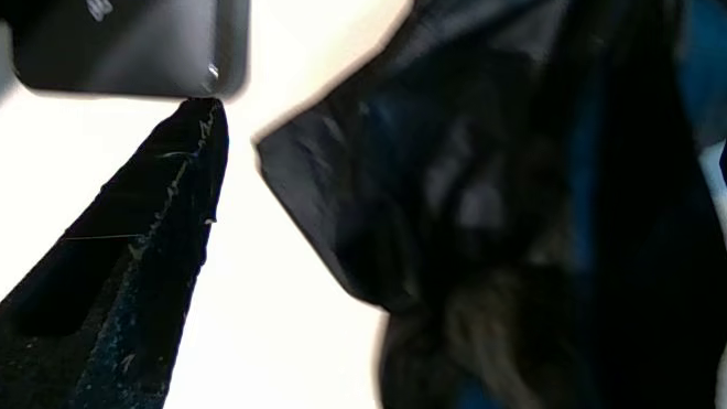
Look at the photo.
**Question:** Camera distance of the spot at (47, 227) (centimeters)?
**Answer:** 36.3 centimeters.

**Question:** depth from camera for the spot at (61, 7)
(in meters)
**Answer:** 0.322 meters.

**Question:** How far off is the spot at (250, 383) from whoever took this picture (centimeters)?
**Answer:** 33.9 centimeters.

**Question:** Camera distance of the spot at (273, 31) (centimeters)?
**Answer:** 32.1 centimeters.

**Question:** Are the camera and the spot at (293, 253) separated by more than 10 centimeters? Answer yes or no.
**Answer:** Yes.

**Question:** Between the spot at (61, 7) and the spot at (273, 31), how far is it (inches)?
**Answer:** 3.7 inches.

